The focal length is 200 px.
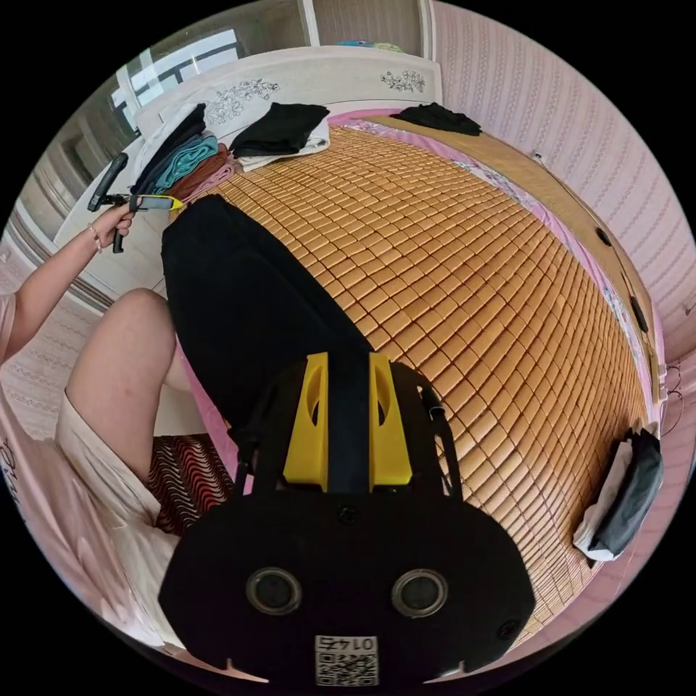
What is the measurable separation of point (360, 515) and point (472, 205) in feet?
1.602

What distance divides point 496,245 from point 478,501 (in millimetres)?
373

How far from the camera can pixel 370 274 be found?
9.80 inches

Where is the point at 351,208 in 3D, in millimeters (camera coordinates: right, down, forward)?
(3, -251, 294)

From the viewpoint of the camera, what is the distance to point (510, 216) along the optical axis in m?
0.290

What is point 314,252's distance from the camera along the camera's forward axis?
10.29 inches

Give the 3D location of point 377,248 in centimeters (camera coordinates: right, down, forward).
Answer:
(3.8, -15.2, 26.3)

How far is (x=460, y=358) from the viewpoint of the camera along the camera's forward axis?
207 mm

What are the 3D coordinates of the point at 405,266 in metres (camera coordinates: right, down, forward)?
(0.074, -0.120, 0.253)

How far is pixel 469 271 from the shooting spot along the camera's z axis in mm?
247

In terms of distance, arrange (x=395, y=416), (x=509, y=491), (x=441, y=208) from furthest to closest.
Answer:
(x=441, y=208) > (x=509, y=491) > (x=395, y=416)

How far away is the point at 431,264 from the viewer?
253mm

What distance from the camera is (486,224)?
276 millimetres

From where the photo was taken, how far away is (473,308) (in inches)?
9.02

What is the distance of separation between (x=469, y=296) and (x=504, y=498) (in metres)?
0.253

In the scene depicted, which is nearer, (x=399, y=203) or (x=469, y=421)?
(x=469, y=421)

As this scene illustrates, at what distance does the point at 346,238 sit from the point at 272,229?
5.11 inches

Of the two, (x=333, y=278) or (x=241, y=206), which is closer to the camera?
(x=333, y=278)

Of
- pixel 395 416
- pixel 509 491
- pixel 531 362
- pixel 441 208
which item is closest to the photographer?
pixel 395 416

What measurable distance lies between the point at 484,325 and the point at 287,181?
47.9 centimetres

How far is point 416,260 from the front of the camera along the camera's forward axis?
0.256m

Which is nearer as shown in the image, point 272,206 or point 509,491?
point 509,491

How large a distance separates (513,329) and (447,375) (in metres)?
0.126
